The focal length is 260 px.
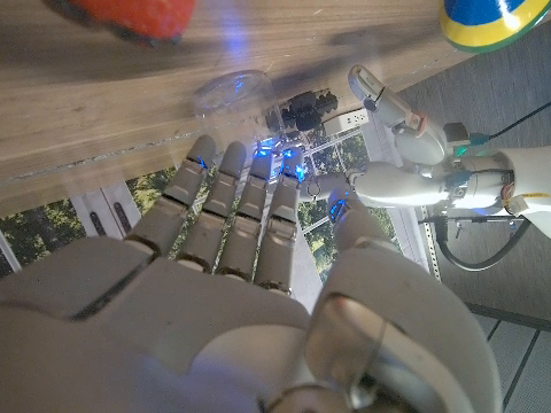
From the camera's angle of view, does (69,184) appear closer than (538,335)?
Yes

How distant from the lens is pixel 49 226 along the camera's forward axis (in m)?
0.473

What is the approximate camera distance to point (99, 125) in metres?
0.215

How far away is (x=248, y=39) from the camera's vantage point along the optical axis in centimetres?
17.2

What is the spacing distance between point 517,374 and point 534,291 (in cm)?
51.7

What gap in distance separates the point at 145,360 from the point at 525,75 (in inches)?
79.43

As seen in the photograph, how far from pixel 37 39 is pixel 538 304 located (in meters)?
2.470

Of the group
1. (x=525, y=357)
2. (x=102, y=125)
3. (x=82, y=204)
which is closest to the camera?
(x=102, y=125)

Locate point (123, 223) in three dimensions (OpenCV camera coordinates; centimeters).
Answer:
(-32.0, 3.3, 53.5)

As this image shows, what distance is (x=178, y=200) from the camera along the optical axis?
0.112m

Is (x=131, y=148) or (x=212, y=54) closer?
(x=212, y=54)

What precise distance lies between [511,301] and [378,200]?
224.9 cm

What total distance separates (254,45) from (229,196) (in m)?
0.113

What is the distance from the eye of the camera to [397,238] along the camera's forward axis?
3.203 feet

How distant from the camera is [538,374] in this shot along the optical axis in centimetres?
141.1

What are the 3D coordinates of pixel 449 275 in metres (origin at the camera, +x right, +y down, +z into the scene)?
(1.399, 0.521, 2.075)

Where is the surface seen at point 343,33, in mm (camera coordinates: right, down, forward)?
(57, -133, 221)

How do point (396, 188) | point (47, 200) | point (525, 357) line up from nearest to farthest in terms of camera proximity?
point (396, 188) < point (47, 200) < point (525, 357)

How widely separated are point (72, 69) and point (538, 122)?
2036 mm

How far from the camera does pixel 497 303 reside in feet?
6.116

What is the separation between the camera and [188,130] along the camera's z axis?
330mm

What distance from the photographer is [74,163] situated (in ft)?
0.949

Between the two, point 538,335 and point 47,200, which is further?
point 538,335
